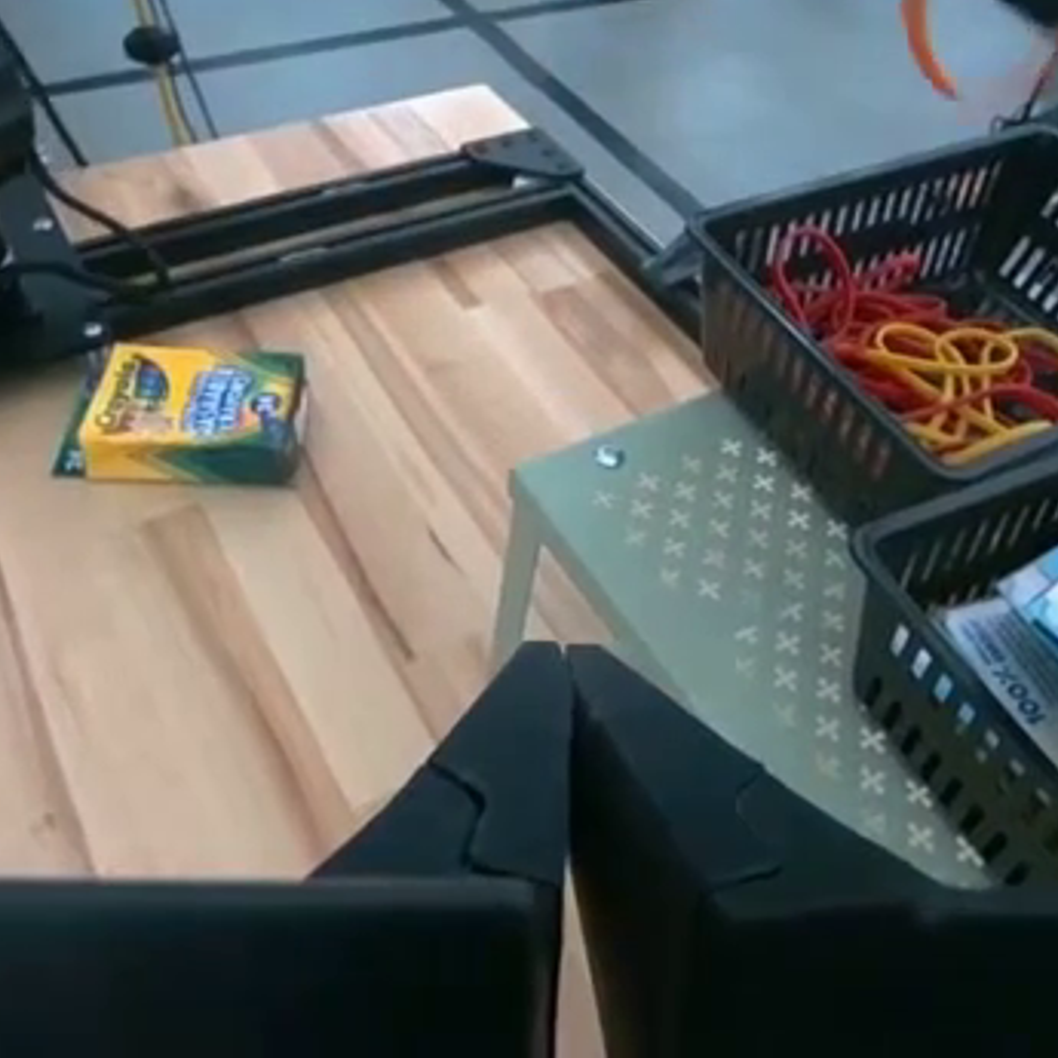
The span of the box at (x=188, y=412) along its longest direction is 11 centimeters.
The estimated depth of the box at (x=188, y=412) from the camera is 48 centimeters.
